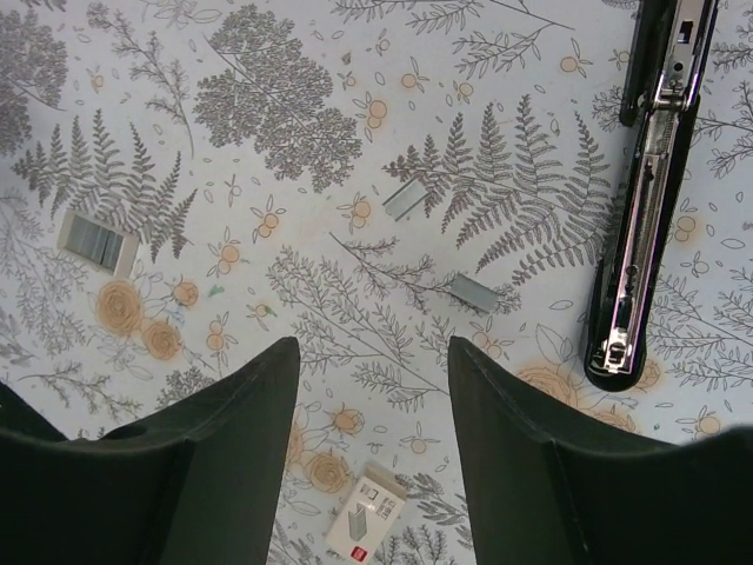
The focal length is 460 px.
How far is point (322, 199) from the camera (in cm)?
28.8
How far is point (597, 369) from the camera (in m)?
0.235
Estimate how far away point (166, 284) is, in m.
0.319
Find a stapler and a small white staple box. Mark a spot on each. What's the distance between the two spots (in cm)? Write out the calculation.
Stapler: at (673, 28), depth ≈ 21.2 cm
Small white staple box: at (374, 503), depth ≈ 28.0 cm
Gap across the image ≈ 28.7 cm
Depth gap = 28.0 - 21.2 = 6.8 cm
Distance = sqrt(gap across the image^2 + depth gap^2) = sqrt(28.7^2 + 6.8^2) = 29.5 cm
